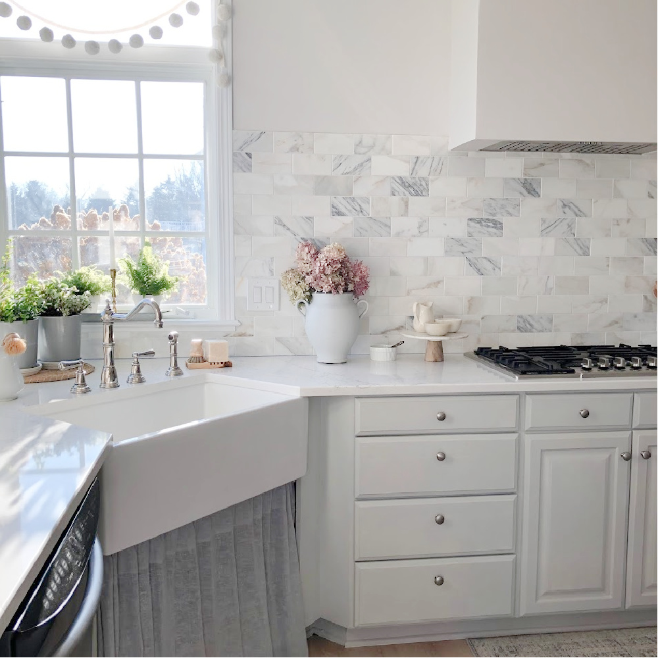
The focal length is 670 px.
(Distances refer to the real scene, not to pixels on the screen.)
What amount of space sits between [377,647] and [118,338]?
1.48 m

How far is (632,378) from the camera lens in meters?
2.26

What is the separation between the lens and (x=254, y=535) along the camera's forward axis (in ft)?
6.54

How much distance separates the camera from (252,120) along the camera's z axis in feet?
8.67

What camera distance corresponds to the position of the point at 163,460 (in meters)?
1.67

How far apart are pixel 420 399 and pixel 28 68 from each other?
1944 mm

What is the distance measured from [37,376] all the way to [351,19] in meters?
1.79

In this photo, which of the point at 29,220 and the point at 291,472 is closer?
the point at 291,472

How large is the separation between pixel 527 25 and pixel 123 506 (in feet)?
6.78

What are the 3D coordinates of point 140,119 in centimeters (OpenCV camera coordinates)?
(-75, -83, 266)

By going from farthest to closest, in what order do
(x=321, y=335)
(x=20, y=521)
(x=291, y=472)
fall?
1. (x=321, y=335)
2. (x=291, y=472)
3. (x=20, y=521)

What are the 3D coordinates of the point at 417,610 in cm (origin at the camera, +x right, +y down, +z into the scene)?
(30, 94, 224)

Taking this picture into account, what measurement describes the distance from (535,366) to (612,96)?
103 centimetres

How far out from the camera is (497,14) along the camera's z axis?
236cm

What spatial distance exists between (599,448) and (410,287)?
962mm

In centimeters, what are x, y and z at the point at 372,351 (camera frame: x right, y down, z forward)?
(17, 9, 259)

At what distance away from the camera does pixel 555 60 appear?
2.39 meters

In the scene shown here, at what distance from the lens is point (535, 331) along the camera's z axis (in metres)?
2.87

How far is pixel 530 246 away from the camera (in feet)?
9.24

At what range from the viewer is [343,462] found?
7.15ft

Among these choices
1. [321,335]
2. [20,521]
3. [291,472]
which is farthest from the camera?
[321,335]

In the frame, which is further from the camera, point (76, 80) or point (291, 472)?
point (76, 80)
